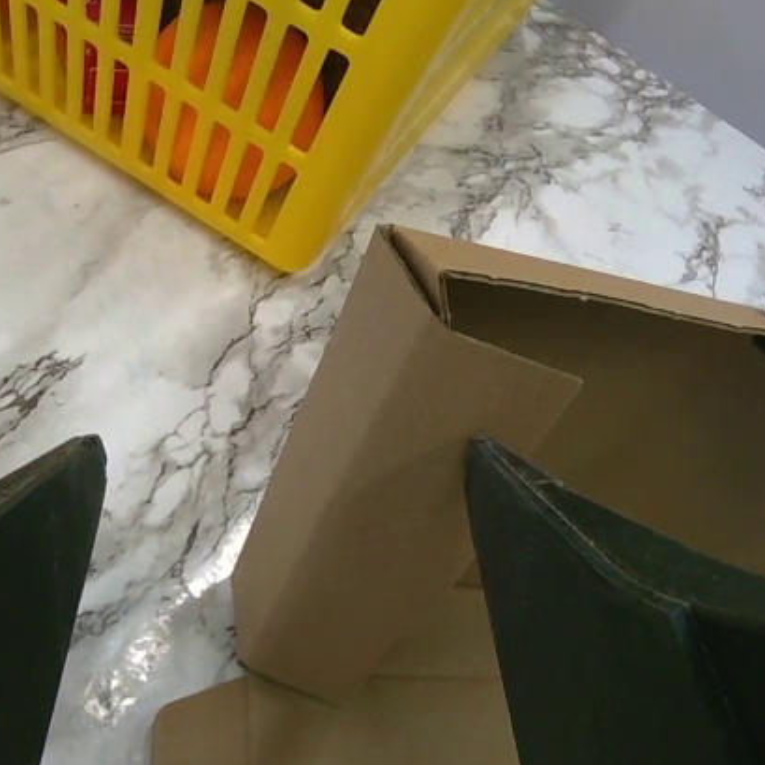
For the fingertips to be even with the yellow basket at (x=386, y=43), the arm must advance thirteen centimetres.
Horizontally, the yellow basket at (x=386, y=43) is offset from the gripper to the right.
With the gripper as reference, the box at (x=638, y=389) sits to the right.
